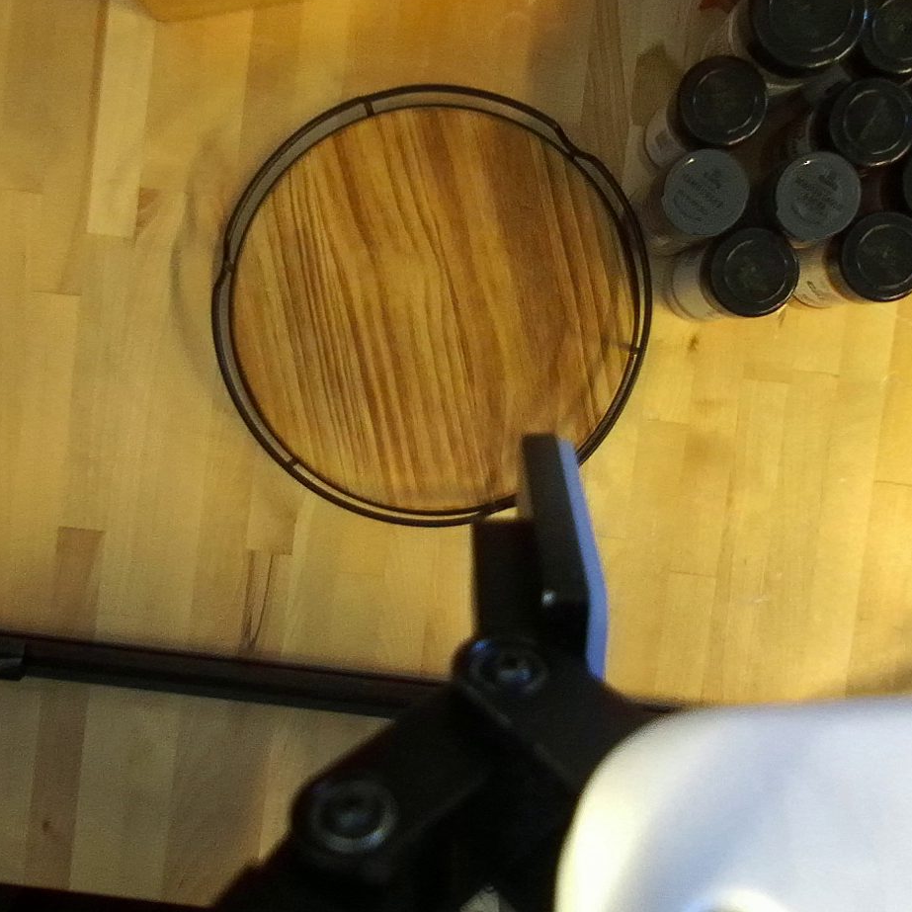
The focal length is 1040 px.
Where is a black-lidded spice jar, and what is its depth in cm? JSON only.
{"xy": [709, 117], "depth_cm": 49.6}
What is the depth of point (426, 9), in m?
0.603
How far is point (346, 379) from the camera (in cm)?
58.9
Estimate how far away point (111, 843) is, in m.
0.632
